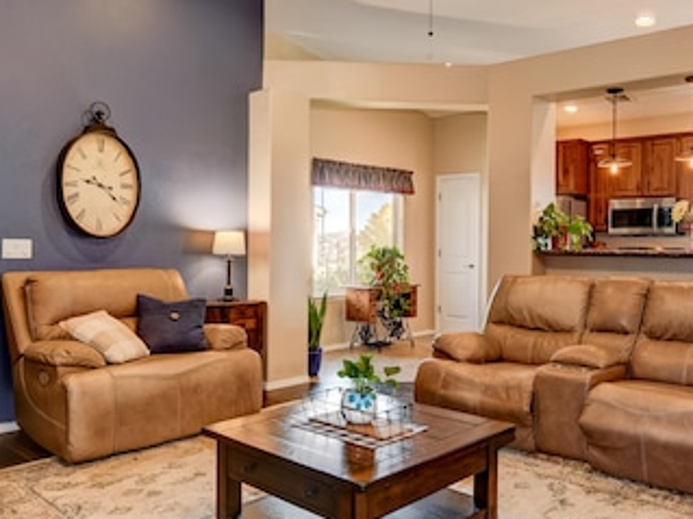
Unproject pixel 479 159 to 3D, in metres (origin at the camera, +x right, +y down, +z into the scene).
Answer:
(1.68, -1.26, 8.24)

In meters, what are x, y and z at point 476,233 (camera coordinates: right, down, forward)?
(1.66, -0.34, 8.34)

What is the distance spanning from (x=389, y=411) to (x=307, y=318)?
3082 millimetres

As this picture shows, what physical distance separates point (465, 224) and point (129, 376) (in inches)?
219

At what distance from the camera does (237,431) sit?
107 inches

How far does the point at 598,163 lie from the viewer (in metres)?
8.48

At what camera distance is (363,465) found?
7.68ft

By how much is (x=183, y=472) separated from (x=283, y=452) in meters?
1.28

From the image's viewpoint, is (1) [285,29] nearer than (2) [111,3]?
No

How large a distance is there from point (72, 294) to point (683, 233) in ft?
22.6

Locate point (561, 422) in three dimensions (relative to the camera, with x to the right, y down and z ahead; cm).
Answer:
(116, 87, 355)

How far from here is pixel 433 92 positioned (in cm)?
586

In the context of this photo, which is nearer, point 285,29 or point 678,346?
point 678,346

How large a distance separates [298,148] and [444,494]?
11.5 feet

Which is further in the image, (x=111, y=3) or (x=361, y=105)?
(x=361, y=105)

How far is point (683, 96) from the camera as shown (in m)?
7.26

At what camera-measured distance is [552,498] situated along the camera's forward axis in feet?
10.2

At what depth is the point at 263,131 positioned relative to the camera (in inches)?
221

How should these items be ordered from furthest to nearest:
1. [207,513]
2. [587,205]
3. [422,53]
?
1. [587,205]
2. [422,53]
3. [207,513]

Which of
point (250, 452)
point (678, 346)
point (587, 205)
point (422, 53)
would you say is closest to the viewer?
point (250, 452)

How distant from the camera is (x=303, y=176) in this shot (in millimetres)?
5795

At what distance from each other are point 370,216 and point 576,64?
3.52 m

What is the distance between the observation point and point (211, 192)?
5.50m
